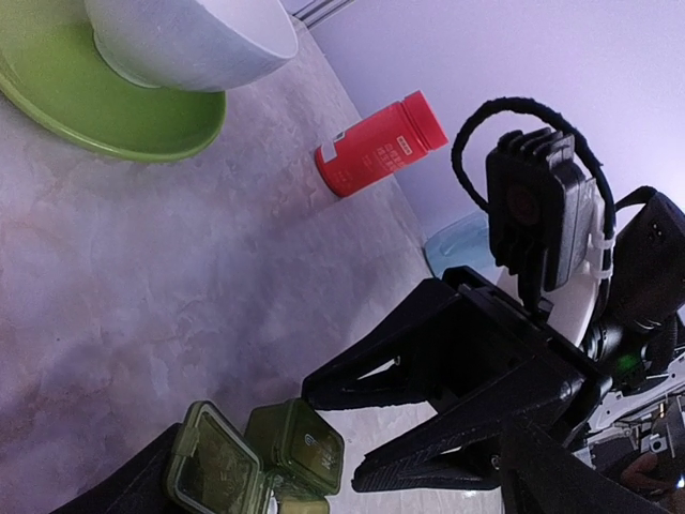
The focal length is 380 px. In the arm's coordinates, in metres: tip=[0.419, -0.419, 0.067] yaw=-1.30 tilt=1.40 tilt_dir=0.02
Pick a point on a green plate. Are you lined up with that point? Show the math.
Green plate: pixel (56, 77)
Where the gripper would land if lowered straight down: (259, 461)
Gap right in the image ≈ -0.132 m
Gap up in the image ≈ 0.096 m
Image right, in the arm's axes = (cos(yaw), sin(yaw)) = (cos(-1.30), sin(-1.30)) = (0.267, -0.964)
Image up, in the arm's axes = (-sin(yaw), cos(yaw)) = (0.964, 0.267)
Move = gap right · image right + gap up · image up = -0.132 · (0.267, -0.964) + 0.096 · (0.964, 0.267) = (0.057, 0.153) m
New position = tip + move = (0.419, -0.419) + (0.057, 0.153) = (0.476, -0.266) m
Distance to move = √(0.057² + 0.153²) = 0.163 m
Lined up (within 0.02 m)? 0.163 ≥ 0.02, so no
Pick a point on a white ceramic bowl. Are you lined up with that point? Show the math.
White ceramic bowl: pixel (191, 45)
Where the gripper would land if lowered straight down: (259, 461)
Gap right in the image ≈ -0.097 m
Gap up in the image ≈ 0.104 m
Image right, in the arm's axes = (cos(yaw), sin(yaw)) = (cos(-1.30), sin(-1.30)) = (0.267, -0.964)
Image up, in the arm's axes = (-sin(yaw), cos(yaw)) = (0.964, 0.267)
Move = gap right · image right + gap up · image up = -0.097 · (0.267, -0.964) + 0.104 · (0.964, 0.267) = (0.074, 0.121) m
New position = tip + move = (0.419, -0.419) + (0.074, 0.121) = (0.493, -0.298) m
Distance to move = √(0.074² + 0.121²) = 0.142 m
Lined up (within 0.02 m)? 0.142 ≥ 0.02, so no
